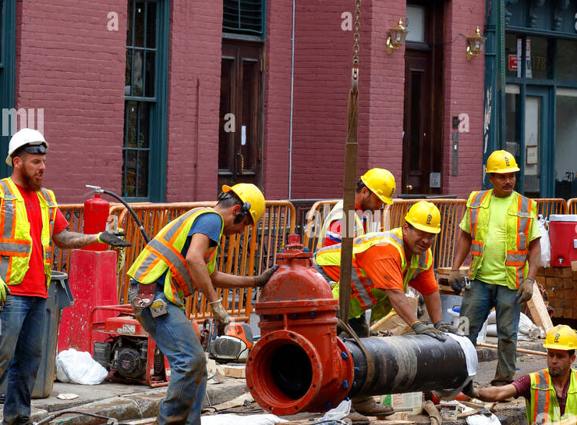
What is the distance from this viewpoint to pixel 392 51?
733 inches

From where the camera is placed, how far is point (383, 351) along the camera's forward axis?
801 cm

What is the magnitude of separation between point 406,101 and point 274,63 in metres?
2.38

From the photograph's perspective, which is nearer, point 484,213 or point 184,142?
point 484,213

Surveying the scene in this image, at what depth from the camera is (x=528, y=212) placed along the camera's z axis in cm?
1209

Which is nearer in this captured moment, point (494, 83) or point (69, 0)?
point (69, 0)

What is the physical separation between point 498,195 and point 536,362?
8.08 ft

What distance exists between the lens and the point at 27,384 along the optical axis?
9472mm

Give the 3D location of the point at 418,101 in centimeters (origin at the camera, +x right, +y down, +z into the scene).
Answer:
(187, -159, 1974)

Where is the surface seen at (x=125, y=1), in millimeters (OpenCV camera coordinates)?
(-1841, -2380, 15651)

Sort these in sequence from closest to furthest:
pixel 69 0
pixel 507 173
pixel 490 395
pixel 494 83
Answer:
1. pixel 490 395
2. pixel 507 173
3. pixel 69 0
4. pixel 494 83

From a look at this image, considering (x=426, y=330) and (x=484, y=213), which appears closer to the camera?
(x=426, y=330)

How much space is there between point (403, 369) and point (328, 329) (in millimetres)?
909

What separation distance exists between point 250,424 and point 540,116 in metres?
14.0

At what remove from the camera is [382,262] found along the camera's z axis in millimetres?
9809

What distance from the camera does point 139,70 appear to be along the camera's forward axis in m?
16.2

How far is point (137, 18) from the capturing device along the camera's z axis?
52.9 ft

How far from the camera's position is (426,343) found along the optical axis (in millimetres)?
8401

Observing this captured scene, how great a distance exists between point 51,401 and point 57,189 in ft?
15.3

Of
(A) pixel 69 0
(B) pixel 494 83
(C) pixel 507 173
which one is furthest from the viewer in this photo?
(B) pixel 494 83

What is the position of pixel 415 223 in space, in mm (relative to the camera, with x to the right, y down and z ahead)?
(911, 75, 9755)

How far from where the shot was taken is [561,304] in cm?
1625

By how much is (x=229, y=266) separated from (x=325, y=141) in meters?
4.23
